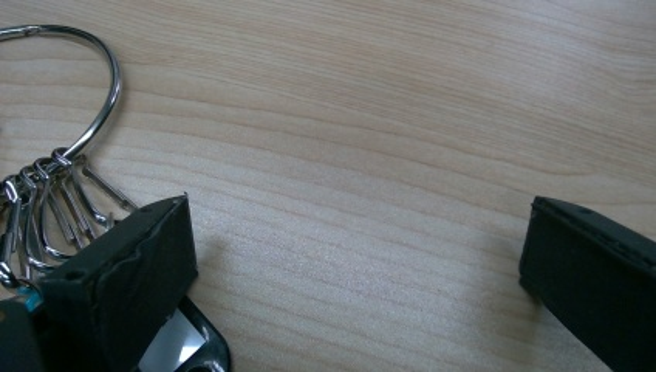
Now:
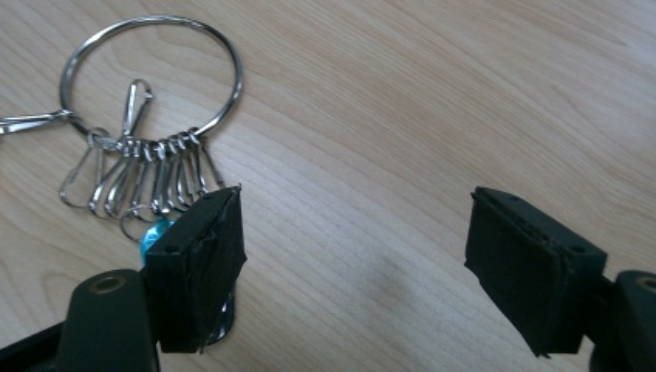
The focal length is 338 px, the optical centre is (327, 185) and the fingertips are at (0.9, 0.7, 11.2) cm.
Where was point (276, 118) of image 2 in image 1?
[180, 108]
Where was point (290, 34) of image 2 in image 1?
[175, 12]
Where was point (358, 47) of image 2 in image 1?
[264, 2]
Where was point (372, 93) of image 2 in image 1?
[295, 46]
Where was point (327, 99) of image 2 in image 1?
[241, 67]
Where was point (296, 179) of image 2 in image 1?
[226, 172]
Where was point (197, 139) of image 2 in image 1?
[70, 161]
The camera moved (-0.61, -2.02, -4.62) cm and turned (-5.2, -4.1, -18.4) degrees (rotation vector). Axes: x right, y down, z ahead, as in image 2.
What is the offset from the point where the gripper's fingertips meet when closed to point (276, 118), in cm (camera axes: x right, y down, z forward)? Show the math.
Same point in image 1: (180, 108)
Lens distortion: small
Without the rotation = (180, 108) rotated by (5.2, 4.1, 18.4) degrees = (240, 38)
Parallax in y = 38 - 118 = -80 px
Pixels from centre = 38 - 185 = -147 px
Depth = (focal length × move down - pixels from centre × move ahead) / parallax = (338 × (-2.02) - (-147) × (-4.62)) / (-80) = (-682.76 - 679.14) / (-80) = -1361.9 / (-80) = 17.0 cm
Right of the camera = (x - centre x) × depth / focal length = (276 - 327) × 17.0 / 338 = -2.6 cm
Down from the camera = (y - centre y) × depth / focal length = (118 - 185) × 17.0 / 338 = -3.4 cm
Offset = (right, down, depth) - fingertips = (-2.6, -3.4, 17.0) - (0.9, 0.7, 11.2) = (-3.5, -4.1, 5.8) cm
Between the fingers? no
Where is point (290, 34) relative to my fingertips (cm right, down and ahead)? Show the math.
Same point in image 1: (175, 12)
Lens distortion: small
Without the rotation = (175, 12) rotated by (5.2, 4.1, 18.4) degrees = (264, -61)
Parallax in y = -61 - 34 = -95 px
Pixels from centre = -61 - 185 = -246 px
Depth = (focal length × move down - pixels from centre × move ahead) / parallax = (338 × (-2.02) - (-246) × (-4.62)) / (-95) = (-682.76 - 1136.52) / (-95) = -1819.28 / (-95) = 19.2 cm
Right of the camera = (x - centre x) × depth / focal length = (290 - 327) × 19.2 / 338 = -2.1 cm
Down from the camera = (y - centre y) × depth / focal length = (34 - 185) × 19.2 / 338 = -8.6 cm
Offset = (right, down, depth) - fingertips = (-2.1, -8.6, 19.2) - (0.9, 0.7, 11.2) = (-3.0, -9.3, 8.0) cm
Between the fingers? no
